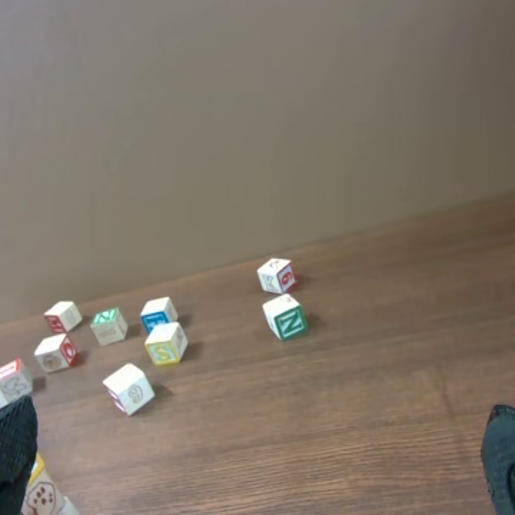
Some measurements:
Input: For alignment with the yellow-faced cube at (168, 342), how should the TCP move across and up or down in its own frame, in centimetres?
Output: Left by 9.4 centimetres, then down by 20.0 centimetres.
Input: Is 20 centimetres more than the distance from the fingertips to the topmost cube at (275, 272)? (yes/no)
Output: No.
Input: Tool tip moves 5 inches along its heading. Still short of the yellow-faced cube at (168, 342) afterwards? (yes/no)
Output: Yes.
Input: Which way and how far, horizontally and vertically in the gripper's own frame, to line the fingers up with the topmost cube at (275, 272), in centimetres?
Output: Right by 1.4 centimetres, then down by 16.5 centimetres.
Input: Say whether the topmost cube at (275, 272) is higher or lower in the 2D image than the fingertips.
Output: Higher.
